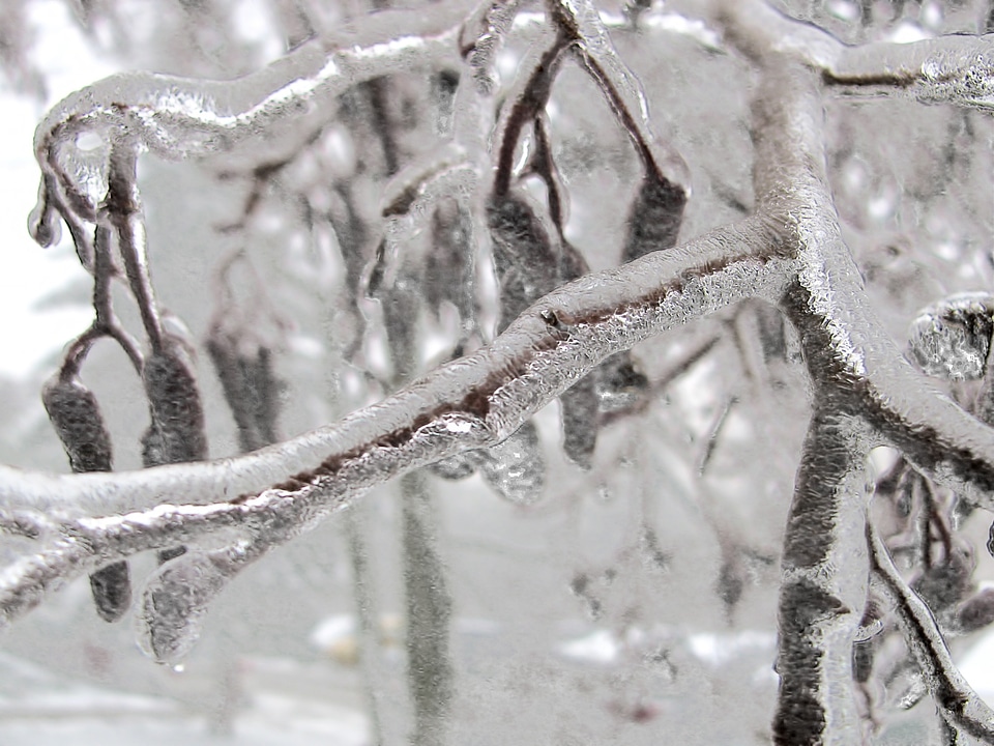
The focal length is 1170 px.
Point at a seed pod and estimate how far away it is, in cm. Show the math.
Location: (89, 458)
Opposite edges: (68, 379), (118, 618)
Apparent span = √((118 − 68)² + (618 − 379)²) = 244 px
Real span ≈ 3.3 cm
Distance = focal length × real span / apparent span = 1170 × 3.3 / 244 = 15.8 cm
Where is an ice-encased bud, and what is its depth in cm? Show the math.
Location: (181, 602)
Opposite edges: (146, 654), (221, 550)
Apparent span = √((221 − 146)² + (654 − 550)²) = 128 px
Real span ≈ 1.2 cm
Distance = focal length × real span / apparent span = 1170 × 1.2 / 128 = 11.0 cm
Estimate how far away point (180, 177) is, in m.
0.216
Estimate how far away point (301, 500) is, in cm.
11.0
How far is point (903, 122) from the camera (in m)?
0.217
